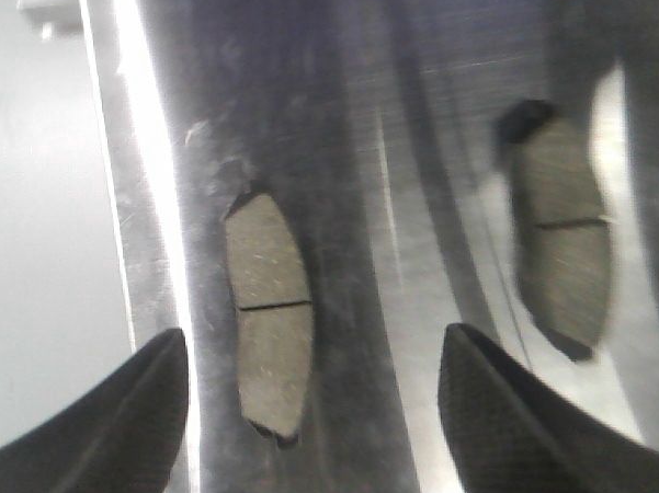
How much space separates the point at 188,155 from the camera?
0.788ft

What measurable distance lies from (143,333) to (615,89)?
24.4cm

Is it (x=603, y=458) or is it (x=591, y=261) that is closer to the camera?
(x=603, y=458)

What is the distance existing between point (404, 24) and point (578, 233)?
12.4cm

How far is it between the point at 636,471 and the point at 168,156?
216mm

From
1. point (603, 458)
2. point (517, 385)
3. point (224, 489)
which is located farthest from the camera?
point (224, 489)

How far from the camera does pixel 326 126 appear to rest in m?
0.24

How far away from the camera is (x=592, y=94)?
253mm

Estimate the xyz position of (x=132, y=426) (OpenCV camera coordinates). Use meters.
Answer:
(-0.030, 0.028, 0.084)

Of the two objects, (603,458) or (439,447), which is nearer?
(603,458)

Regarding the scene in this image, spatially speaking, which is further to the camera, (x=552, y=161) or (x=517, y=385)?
(x=552, y=161)

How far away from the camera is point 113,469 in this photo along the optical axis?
77mm

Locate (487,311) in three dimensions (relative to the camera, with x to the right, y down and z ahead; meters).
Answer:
(0.071, 0.029, 0.247)

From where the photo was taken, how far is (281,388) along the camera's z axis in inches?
9.05

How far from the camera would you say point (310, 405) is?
24.0 cm

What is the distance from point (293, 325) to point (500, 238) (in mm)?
102

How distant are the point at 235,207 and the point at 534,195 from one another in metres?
0.14

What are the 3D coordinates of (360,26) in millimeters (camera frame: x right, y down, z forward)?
(14, -102, 248)

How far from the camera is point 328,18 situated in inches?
9.74

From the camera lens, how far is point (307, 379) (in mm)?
231

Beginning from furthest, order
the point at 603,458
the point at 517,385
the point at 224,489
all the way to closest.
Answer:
1. the point at 224,489
2. the point at 517,385
3. the point at 603,458

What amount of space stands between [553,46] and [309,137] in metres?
0.12

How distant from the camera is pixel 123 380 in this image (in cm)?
9.1
